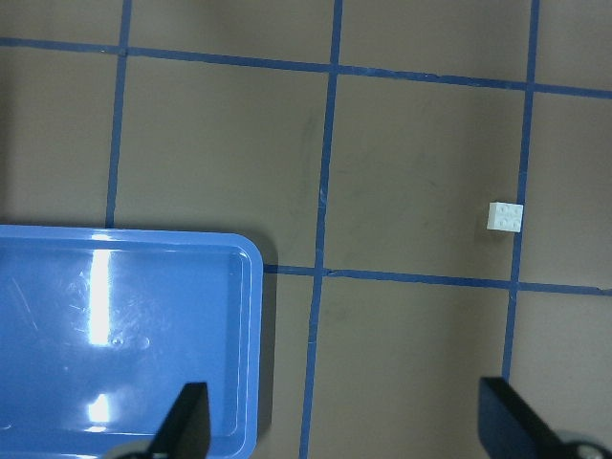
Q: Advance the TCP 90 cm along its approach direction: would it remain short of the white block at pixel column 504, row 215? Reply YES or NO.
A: NO
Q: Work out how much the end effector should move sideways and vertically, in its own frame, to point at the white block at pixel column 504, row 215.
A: right 0.218 m and up 0.034 m
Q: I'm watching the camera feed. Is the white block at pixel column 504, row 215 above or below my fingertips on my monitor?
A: above
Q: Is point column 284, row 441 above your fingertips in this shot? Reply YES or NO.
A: NO
